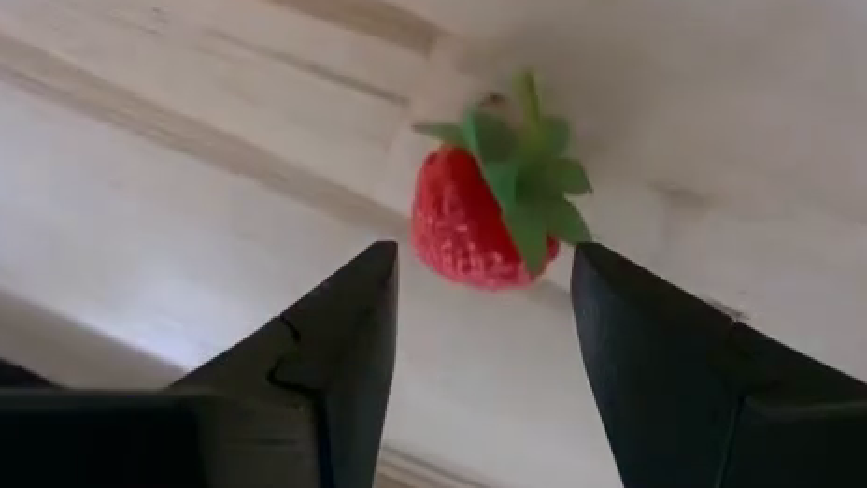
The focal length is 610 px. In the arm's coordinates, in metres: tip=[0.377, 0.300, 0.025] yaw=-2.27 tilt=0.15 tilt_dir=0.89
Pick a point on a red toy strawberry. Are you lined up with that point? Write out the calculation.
Red toy strawberry: at (497, 180)
Where the gripper would land: (502, 245)
Error right in the image: about -0.001 m
Error up in the image: about 0.011 m
Image right, in the arm's axes = (cos(yaw), sin(yaw)) = (cos(-2.27), sin(-2.27)) = (-0.644, -0.765)
Image up, in the arm's axes = (-sin(yaw), cos(yaw)) = (0.765, -0.644)
Move = error right * image right + error up * image up = -0.001 * (-0.644, -0.765) + 0.011 * (0.765, -0.644) = (0.009, -0.006) m
Goal = tip + move = (0.377, 0.300) + (0.009, -0.006) = (0.386, 0.294) m
Length of the move = sqrt(0.009^2 + (-0.006)^2) = 0.011 m
Lined up (within 0.02 m)? 0.011 < 0.02, so yes
